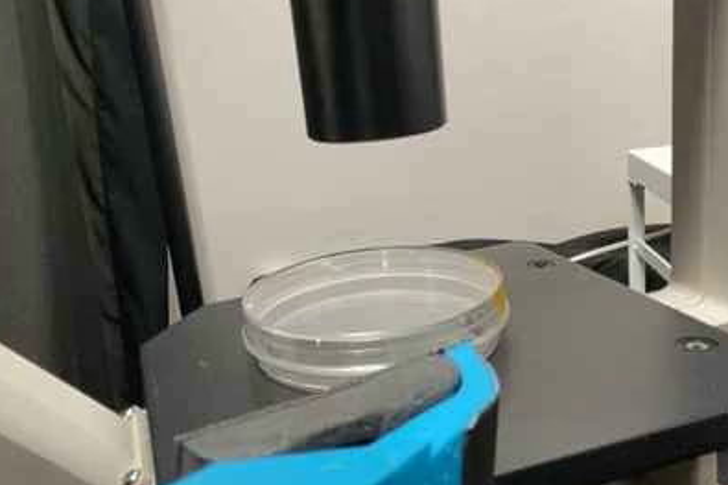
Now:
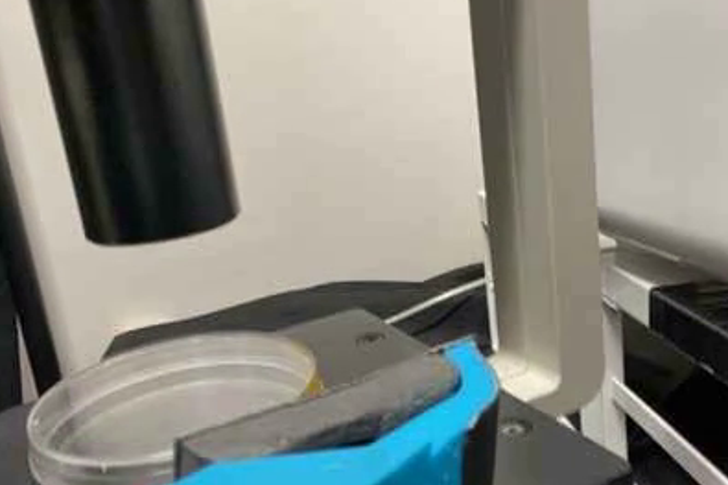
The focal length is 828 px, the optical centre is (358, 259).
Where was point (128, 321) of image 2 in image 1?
[269, 265]
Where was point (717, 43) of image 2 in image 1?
out of view
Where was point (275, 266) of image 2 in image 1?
[412, 220]
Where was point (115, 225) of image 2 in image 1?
[336, 122]
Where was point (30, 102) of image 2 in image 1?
[192, 51]
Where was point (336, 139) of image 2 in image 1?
[480, 96]
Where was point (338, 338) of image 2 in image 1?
[508, 263]
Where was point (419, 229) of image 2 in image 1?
[558, 191]
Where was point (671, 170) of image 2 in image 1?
out of view
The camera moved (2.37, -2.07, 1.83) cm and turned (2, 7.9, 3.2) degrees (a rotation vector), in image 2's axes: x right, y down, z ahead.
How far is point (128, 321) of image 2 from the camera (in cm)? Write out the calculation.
Same point in image 1: (269, 265)
Lens distortion: small
Corrected for the turn = (269, 265) rotated by (-2, -7.9, -3.2) degrees = (152, 303)
Disparity in x = 152 - 128 = 24 px
Pixels from centre = 152 - 358 = -206 px
Depth = (focal length · move right - pixels from centre · move ahead) / disparity = (828 · 2.37 - (-206) · 1.83) / 24 = (1962.36 - (-376.98)) / 24 = 2339.34 / 24 = 97.5 cm
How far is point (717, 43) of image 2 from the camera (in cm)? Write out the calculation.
Same point in image 1: out of view, so can't triangulate
Estimated depth ≈ 35.0 cm
